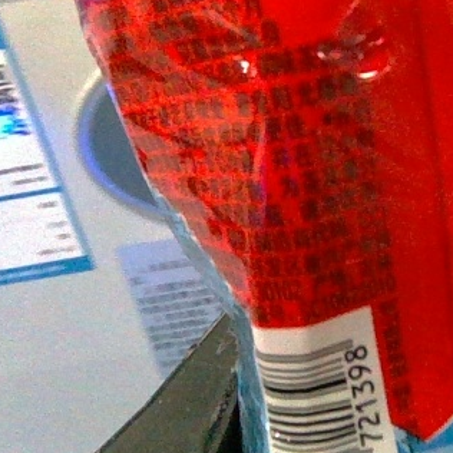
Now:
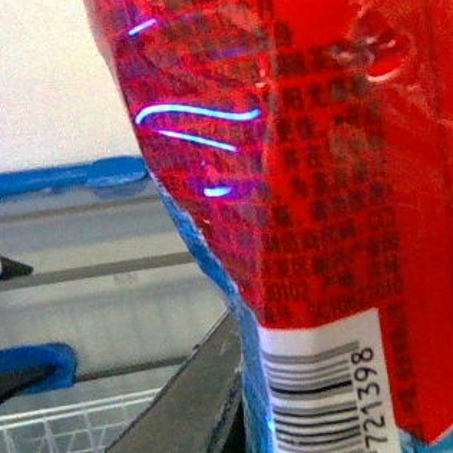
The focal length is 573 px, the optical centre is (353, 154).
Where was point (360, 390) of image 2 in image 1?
moved
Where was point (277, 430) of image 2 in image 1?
moved
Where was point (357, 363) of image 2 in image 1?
moved
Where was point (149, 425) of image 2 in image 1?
on the gripper
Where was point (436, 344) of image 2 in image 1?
moved
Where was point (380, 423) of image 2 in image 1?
moved
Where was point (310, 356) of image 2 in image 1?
moved
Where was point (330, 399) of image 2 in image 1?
moved
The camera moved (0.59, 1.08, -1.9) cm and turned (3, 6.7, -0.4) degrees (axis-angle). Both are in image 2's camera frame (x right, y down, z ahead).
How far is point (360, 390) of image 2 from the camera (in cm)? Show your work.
Match in image 1: it moved, so can't triangulate
Estimated depth ~ 6.3 cm
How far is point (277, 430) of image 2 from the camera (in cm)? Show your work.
Match in image 1: it moved, so can't triangulate
Estimated depth ~ 6.3 cm
